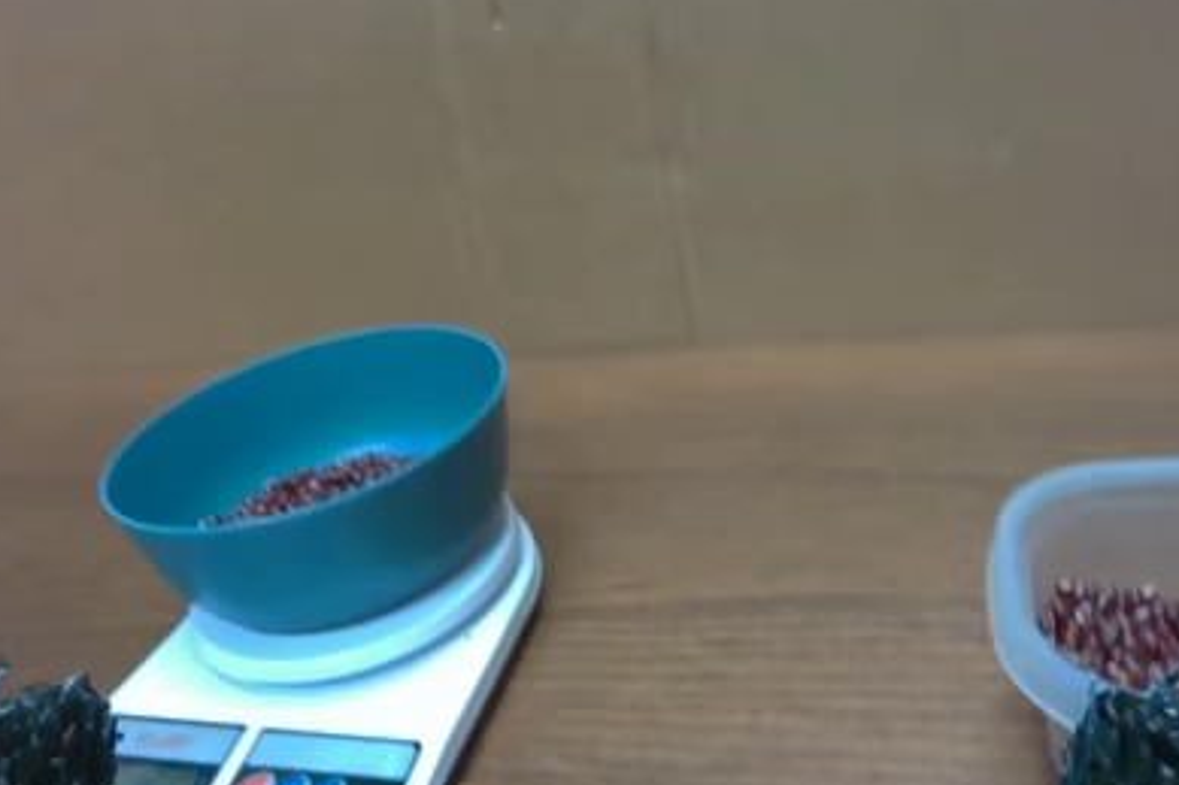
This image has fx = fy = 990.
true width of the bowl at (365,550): 5.4 in
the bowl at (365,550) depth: 13.9 in
